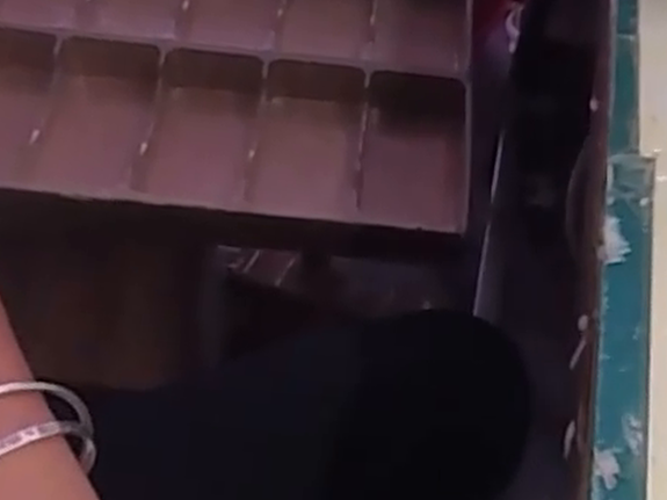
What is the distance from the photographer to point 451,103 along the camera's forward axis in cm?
72.6

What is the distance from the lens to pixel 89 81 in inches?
29.51

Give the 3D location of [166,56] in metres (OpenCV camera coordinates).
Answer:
(-0.126, -0.153, 0.716)

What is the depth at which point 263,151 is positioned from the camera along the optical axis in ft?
2.30

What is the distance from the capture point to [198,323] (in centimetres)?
74.8

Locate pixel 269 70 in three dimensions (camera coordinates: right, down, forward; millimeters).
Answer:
(-48, -145, 723)

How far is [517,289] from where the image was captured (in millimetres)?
1027

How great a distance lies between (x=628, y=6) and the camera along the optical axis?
1.362 ft

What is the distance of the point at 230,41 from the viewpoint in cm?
72.1

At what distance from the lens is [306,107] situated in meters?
0.75

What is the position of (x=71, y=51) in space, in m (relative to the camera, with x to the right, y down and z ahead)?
(-0.203, -0.159, 0.732)

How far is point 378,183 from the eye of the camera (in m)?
0.69
